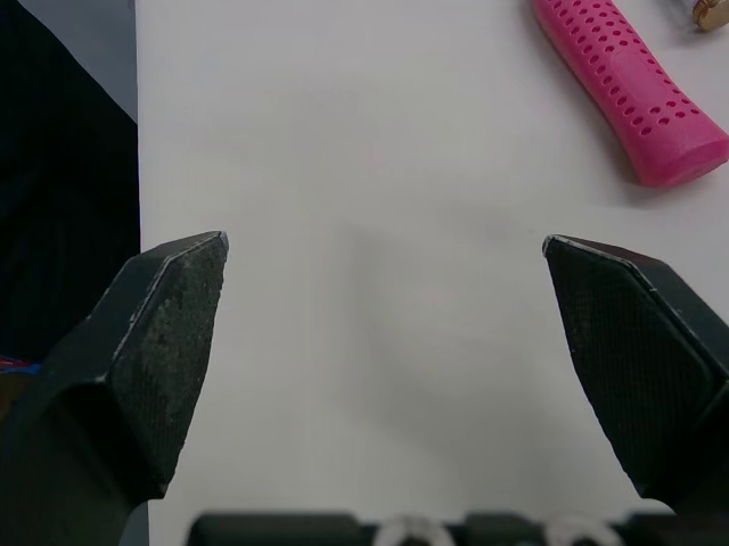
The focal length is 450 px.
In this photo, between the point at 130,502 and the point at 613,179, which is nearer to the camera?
the point at 130,502

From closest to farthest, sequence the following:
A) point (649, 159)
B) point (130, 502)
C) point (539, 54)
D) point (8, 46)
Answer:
1. point (130, 502)
2. point (649, 159)
3. point (539, 54)
4. point (8, 46)

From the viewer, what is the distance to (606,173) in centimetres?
14.6

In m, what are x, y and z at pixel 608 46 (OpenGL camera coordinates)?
(0.084, 0.079, -0.150)

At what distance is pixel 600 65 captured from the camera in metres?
0.150

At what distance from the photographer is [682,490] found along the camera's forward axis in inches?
2.36

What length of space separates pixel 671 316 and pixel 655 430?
0.056 ft

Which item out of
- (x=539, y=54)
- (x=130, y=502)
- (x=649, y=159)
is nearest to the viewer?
(x=130, y=502)

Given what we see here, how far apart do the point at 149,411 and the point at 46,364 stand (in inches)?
0.56

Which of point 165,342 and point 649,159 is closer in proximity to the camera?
point 165,342

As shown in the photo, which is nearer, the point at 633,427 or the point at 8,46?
the point at 633,427

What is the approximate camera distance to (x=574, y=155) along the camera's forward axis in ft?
0.500

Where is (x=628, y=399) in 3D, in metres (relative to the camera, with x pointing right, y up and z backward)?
(0.042, -0.020, -0.069)

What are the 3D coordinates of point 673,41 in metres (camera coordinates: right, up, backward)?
(0.112, 0.085, -0.157)

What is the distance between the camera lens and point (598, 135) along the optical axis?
0.152 meters

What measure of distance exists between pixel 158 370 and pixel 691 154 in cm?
14.8

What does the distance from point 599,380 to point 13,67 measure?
462 mm

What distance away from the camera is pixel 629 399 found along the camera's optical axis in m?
0.069

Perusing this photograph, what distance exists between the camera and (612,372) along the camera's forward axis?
0.073 meters

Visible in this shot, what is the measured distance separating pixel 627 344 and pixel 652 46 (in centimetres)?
14.7

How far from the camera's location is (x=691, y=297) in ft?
0.212

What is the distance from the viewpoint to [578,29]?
15.8 centimetres
